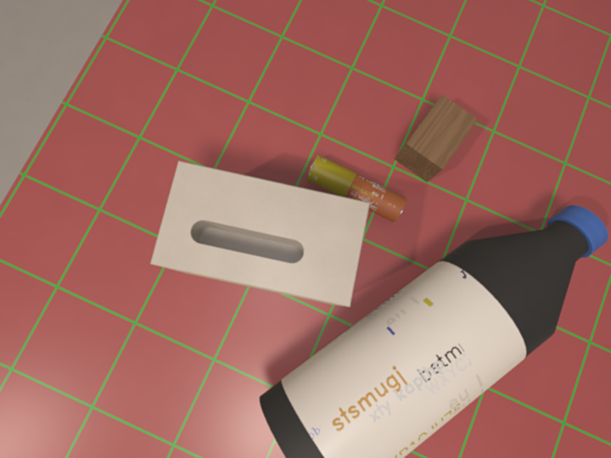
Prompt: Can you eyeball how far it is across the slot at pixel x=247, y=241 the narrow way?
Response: 1.2 centimeters

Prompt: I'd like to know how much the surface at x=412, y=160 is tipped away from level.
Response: 90°

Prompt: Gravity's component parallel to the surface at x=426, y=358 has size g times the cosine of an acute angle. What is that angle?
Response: 80°

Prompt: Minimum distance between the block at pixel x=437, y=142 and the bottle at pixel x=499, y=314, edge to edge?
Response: 4.6 centimeters

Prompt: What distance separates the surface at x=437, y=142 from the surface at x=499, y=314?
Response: 11.3 centimeters

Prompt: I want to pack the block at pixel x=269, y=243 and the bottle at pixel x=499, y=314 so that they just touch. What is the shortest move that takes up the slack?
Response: 1.4 centimeters

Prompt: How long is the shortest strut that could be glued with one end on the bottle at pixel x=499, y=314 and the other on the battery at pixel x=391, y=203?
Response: 3.8 centimeters

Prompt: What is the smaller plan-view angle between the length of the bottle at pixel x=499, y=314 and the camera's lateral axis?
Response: 36°

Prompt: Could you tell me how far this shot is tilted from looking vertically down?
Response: 10°

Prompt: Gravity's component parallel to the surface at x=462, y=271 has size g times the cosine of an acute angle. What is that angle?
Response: 41°

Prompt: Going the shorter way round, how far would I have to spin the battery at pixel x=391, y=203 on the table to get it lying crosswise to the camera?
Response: 26°

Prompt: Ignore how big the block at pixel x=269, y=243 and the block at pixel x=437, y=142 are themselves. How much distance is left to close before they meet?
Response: 5.8 centimeters

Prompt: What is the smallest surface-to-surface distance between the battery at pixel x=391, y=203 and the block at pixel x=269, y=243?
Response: 1.5 centimeters

